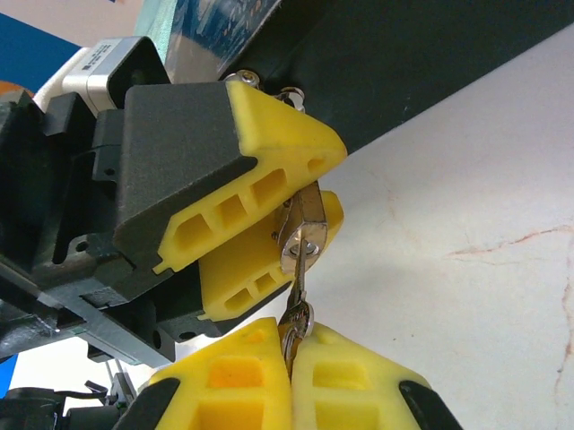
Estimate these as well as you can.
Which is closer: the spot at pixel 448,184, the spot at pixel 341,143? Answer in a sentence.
In the depth comparison of the spot at pixel 448,184 and the spot at pixel 341,143, the closer one is the spot at pixel 341,143.
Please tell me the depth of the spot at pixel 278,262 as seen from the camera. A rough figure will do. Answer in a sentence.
From where the picture was taken, the spot at pixel 278,262 is about 0.12 m away.
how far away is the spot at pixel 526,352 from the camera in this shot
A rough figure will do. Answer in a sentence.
The range from the camera to the spot at pixel 526,352 is 0.11 m.
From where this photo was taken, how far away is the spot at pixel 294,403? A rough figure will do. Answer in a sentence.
From the lens, the spot at pixel 294,403 is about 0.06 m away.
